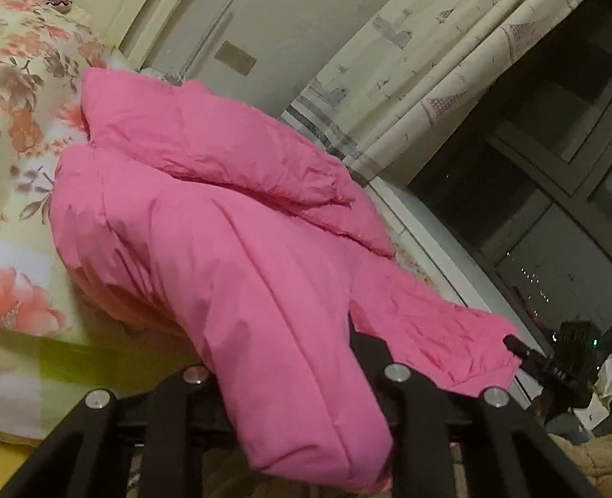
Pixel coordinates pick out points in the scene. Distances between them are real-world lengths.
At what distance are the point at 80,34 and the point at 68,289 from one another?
0.490 metres

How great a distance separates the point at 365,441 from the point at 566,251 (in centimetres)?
129.2

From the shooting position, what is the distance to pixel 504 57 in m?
0.748

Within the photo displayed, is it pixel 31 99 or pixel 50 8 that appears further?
pixel 50 8

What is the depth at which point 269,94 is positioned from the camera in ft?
4.569

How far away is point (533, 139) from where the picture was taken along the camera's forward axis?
104.3 centimetres

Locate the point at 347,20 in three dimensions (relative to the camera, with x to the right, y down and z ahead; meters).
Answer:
(0.196, -1.017, 1.231)

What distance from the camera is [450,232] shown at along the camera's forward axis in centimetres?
127.0

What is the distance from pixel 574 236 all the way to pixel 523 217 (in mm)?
230

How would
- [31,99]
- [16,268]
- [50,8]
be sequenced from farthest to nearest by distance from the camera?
1. [50,8]
2. [31,99]
3. [16,268]

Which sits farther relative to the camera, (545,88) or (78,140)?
(545,88)

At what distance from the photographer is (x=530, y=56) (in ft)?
3.359

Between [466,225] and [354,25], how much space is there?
1020 millimetres

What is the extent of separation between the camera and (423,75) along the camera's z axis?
96.7 cm

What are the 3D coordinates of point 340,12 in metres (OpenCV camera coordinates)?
(0.160, -1.036, 1.195)

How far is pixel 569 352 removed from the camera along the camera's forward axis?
0.367 m

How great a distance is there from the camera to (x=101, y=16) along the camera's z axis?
833 millimetres
